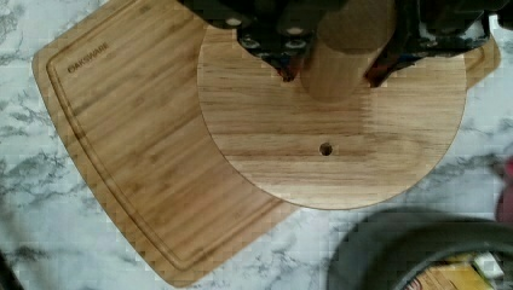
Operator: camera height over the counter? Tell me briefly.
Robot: It's 39.4 centimeters up.
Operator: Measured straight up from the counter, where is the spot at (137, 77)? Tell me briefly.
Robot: Its height is 2.2 centimeters.
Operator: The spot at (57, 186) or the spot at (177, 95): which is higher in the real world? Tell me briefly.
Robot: The spot at (177, 95) is higher.
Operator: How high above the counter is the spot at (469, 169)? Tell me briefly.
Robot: It's 0.0 centimeters up.
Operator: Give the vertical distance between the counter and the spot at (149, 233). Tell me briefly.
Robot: It's 2.1 centimeters up.
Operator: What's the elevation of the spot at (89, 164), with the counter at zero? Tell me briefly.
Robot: Its height is 1.8 centimeters.
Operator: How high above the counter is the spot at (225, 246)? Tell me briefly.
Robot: Its height is 2.3 centimeters.
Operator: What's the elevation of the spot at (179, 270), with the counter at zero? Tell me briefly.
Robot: It's 2.2 centimeters up.
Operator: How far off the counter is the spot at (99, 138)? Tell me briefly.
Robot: Its height is 1.9 centimeters.
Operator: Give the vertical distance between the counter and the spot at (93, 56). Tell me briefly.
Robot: Its height is 2.0 centimeters.
